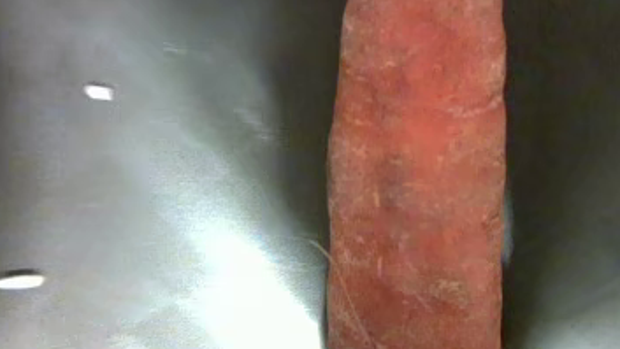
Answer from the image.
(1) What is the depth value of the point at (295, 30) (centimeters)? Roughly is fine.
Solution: about 7 cm
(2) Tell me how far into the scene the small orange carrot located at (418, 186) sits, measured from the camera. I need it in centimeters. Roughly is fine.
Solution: about 7 cm
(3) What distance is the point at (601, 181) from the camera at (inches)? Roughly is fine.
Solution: about 3 in
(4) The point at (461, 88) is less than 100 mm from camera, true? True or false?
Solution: true
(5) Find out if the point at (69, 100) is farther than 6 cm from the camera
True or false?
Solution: true
